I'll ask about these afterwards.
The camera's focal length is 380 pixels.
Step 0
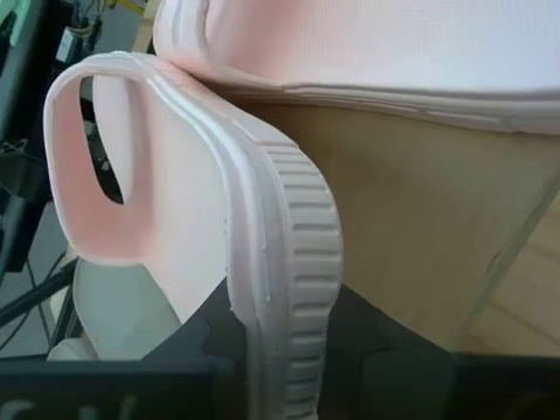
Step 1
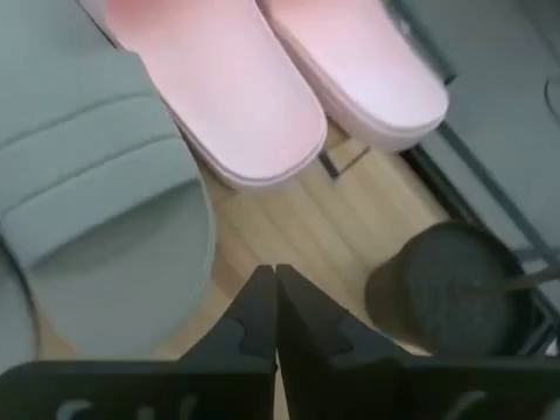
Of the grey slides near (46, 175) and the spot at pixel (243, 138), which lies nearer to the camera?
grey slides near (46, 175)
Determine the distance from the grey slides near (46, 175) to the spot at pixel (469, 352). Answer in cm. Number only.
33.4
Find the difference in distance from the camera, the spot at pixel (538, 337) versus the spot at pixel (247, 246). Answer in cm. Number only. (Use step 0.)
14.2
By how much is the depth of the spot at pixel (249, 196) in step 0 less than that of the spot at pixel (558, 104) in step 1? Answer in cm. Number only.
191.2
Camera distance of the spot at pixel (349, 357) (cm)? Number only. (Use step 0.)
7.0
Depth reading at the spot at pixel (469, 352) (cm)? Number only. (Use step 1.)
32.4
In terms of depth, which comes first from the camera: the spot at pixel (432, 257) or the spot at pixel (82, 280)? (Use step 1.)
spot at pixel (82, 280)
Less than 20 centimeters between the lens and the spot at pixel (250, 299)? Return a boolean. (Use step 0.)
true
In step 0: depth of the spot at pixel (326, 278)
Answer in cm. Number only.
8.5
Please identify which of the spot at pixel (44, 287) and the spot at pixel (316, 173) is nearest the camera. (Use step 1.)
spot at pixel (44, 287)
